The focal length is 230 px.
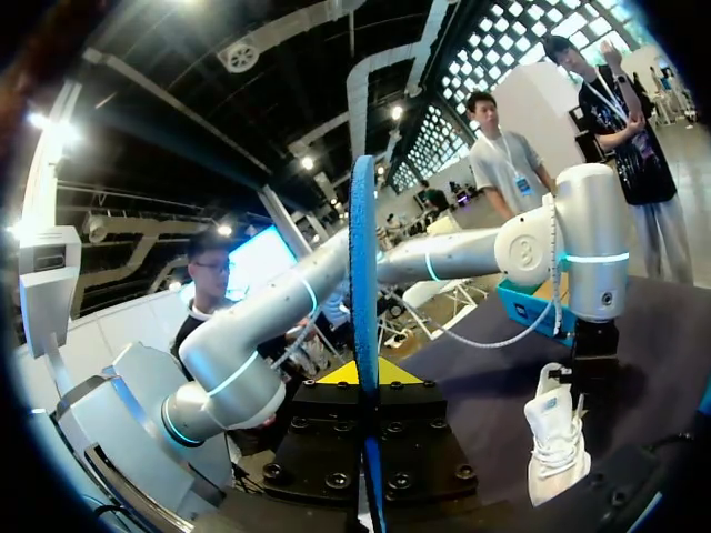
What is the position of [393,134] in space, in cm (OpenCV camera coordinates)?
(75.2, -464.1, 686.1)

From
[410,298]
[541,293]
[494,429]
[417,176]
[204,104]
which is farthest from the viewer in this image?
[417,176]

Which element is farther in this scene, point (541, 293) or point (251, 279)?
point (251, 279)

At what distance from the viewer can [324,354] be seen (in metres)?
3.686

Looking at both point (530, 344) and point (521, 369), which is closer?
point (521, 369)

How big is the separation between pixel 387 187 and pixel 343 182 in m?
1.447

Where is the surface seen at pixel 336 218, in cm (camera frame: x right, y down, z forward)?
(-110.9, -172.1, 714.9)

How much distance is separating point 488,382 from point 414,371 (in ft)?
1.097

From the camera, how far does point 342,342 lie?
3621mm

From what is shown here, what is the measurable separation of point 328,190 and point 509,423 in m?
7.528

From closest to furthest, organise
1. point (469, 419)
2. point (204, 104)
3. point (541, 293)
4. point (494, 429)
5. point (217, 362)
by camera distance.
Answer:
point (217, 362) → point (494, 429) → point (469, 419) → point (541, 293) → point (204, 104)

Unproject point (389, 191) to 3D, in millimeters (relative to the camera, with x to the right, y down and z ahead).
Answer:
(552, -2506, 6880)

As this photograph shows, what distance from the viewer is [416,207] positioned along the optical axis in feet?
22.346

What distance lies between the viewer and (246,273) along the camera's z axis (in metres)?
1.701

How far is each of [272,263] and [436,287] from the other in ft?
4.306

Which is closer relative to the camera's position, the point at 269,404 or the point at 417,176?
the point at 269,404

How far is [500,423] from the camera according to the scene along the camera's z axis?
403 millimetres

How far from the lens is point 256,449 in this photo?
2.032m

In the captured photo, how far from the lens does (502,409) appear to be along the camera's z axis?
1.432ft

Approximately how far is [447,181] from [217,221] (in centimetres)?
708.8

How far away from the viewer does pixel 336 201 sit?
7.098 metres

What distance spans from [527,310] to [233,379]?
737 millimetres

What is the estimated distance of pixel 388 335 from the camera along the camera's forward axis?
10.091ft
